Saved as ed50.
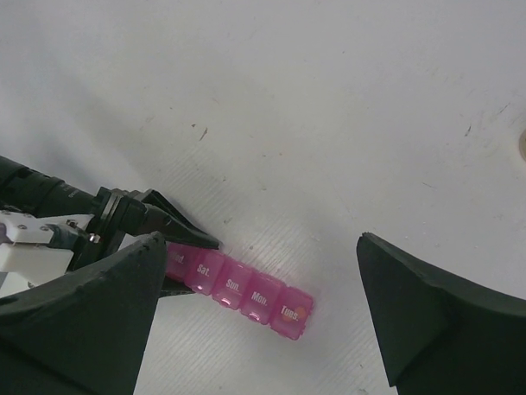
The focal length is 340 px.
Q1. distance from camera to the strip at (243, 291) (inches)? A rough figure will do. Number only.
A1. 12

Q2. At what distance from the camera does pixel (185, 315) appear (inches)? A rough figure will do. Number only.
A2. 13

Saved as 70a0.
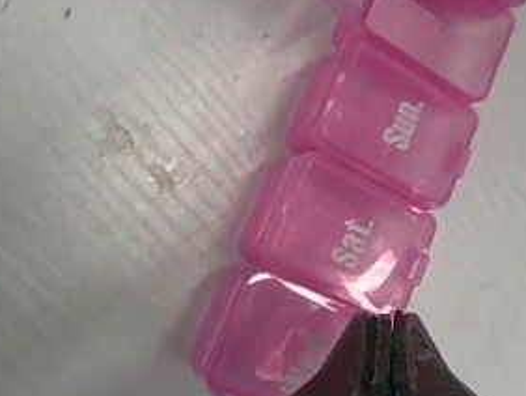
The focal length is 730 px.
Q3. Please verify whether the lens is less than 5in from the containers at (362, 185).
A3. No

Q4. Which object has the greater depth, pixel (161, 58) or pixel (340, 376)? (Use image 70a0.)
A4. pixel (161, 58)

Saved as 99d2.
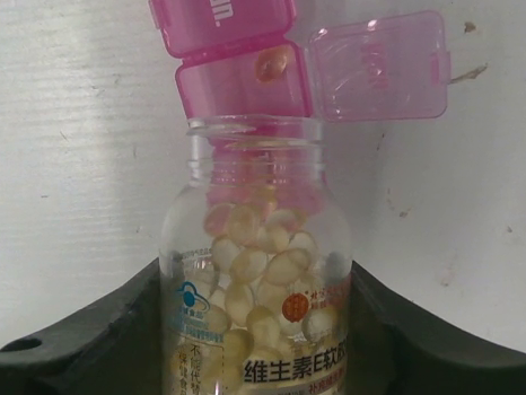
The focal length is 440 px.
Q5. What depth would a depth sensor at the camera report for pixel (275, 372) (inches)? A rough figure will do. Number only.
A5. 4

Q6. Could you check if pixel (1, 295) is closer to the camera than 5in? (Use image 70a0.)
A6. No

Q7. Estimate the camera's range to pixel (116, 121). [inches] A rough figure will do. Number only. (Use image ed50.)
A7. 15

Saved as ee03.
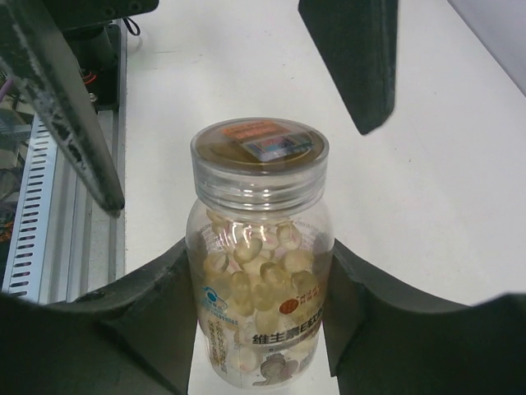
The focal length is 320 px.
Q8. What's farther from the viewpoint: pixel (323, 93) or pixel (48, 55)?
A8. pixel (323, 93)

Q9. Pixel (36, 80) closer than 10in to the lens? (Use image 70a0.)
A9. Yes

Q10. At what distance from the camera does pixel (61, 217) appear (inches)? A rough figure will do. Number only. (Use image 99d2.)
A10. 7

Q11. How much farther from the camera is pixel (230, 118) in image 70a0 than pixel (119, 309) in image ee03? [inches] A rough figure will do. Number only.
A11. 5

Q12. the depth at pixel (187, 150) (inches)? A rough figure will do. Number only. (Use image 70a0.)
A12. 7

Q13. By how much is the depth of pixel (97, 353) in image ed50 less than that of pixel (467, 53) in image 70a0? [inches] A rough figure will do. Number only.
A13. 3

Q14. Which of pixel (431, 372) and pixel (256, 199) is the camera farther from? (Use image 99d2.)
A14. pixel (256, 199)

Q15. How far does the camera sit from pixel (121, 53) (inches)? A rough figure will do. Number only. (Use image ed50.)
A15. 16

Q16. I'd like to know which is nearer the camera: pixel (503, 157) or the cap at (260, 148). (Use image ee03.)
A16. cap at (260, 148)

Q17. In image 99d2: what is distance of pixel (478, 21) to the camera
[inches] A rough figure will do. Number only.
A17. 6

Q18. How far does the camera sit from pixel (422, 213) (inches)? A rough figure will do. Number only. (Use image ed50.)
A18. 12

